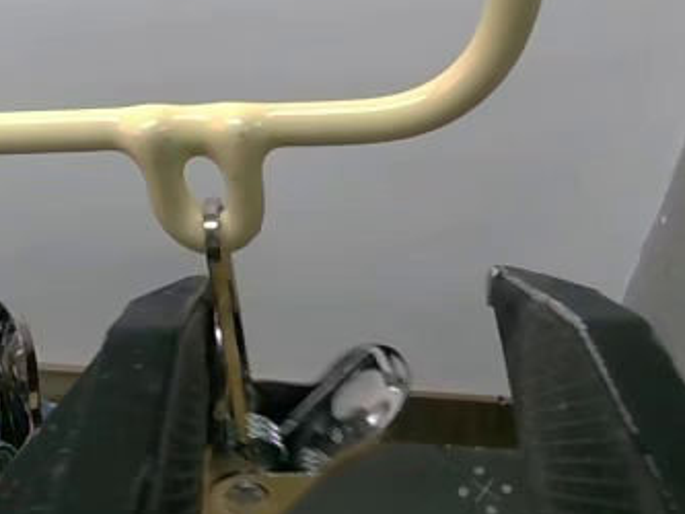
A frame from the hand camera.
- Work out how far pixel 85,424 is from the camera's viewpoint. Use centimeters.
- approximately 6.9 centimeters
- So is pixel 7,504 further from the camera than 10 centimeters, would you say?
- nope
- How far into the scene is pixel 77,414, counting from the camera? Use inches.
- approximately 2.8 inches
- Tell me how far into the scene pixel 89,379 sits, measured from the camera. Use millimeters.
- approximately 76 millimeters
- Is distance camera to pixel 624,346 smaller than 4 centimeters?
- nope
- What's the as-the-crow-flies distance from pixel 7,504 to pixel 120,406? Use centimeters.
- approximately 1.2 centimeters
